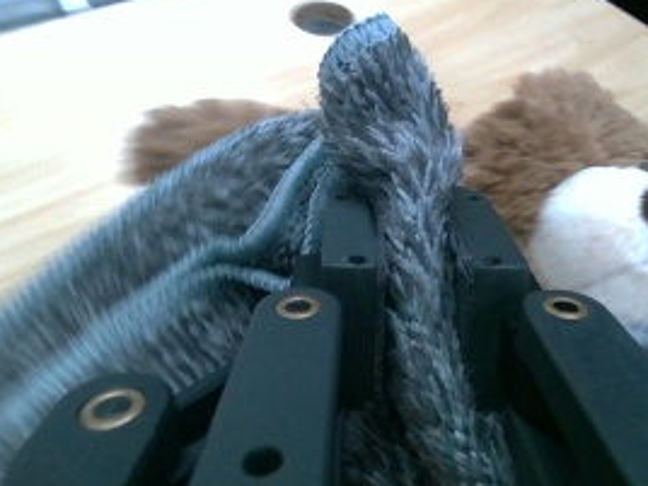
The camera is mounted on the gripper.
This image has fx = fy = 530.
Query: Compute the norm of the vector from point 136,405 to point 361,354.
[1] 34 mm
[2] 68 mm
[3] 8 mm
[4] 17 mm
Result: [1] 34 mm
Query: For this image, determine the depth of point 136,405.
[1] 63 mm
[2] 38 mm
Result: [1] 63 mm
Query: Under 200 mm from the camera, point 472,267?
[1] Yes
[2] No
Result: [1] Yes
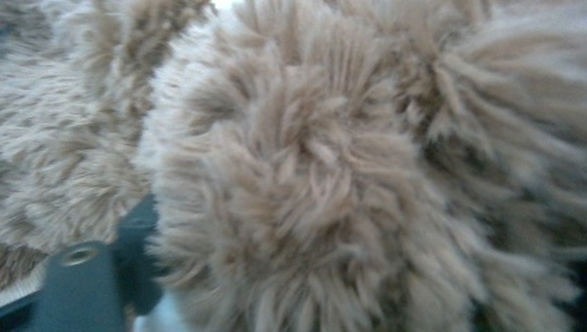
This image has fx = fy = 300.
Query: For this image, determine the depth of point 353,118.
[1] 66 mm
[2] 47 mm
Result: [1] 66 mm
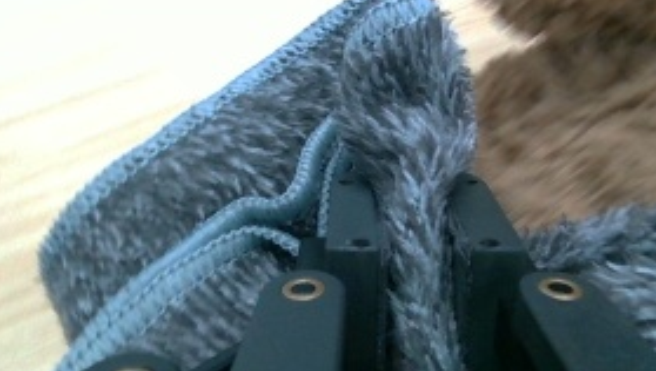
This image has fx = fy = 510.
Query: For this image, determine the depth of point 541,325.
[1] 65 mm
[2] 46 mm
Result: [1] 65 mm
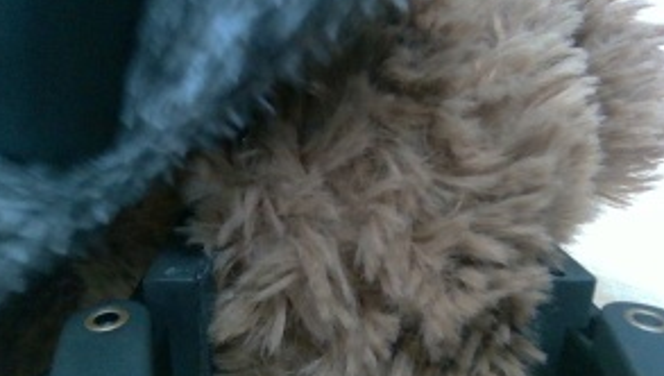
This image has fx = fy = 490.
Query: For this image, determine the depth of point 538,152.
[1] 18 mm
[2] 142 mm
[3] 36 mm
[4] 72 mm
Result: [4] 72 mm
